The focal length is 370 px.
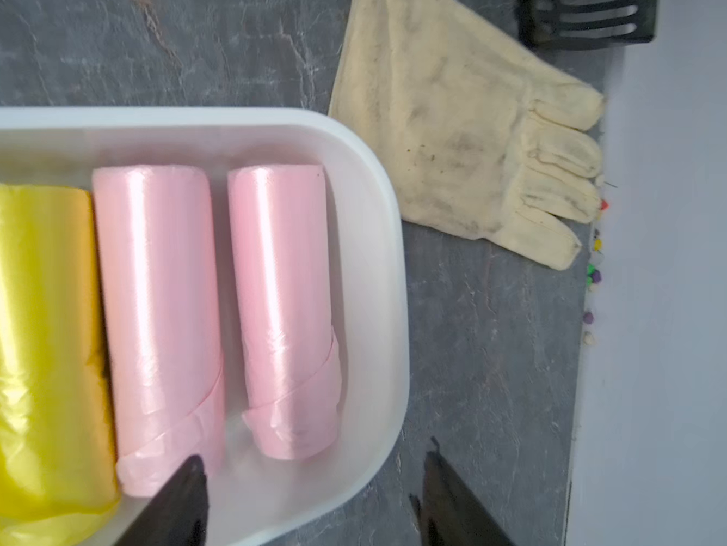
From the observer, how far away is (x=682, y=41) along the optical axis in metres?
0.330

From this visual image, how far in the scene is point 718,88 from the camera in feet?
1.035

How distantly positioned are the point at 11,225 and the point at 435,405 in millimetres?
264

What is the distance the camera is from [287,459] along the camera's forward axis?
16.6 cm

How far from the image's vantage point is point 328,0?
0.666 ft

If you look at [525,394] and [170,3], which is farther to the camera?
[525,394]

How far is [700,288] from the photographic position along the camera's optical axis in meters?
0.322

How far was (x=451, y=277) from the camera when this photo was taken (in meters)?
0.274

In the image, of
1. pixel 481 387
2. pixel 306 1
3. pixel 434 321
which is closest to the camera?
pixel 306 1

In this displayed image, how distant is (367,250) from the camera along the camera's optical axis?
17.2 centimetres

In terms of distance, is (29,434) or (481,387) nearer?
(29,434)

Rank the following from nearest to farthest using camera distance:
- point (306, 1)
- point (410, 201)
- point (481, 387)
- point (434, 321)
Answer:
point (306, 1), point (410, 201), point (434, 321), point (481, 387)

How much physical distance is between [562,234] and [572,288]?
0.202 feet

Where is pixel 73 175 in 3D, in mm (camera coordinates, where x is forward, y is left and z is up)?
(133, 118, 37)

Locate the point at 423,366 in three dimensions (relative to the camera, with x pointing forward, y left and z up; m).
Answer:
(0.270, -0.041, -0.062)

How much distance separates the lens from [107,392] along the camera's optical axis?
0.446 ft

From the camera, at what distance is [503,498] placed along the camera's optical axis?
0.337m

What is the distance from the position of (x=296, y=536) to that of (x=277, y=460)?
3.57 inches

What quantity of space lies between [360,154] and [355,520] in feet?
0.747

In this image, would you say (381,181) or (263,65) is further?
(263,65)

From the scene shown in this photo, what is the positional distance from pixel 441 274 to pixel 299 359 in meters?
0.138

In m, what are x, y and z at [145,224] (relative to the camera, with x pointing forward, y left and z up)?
(0.127, 0.082, 0.017)

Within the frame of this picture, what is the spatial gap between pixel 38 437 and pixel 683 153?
446mm
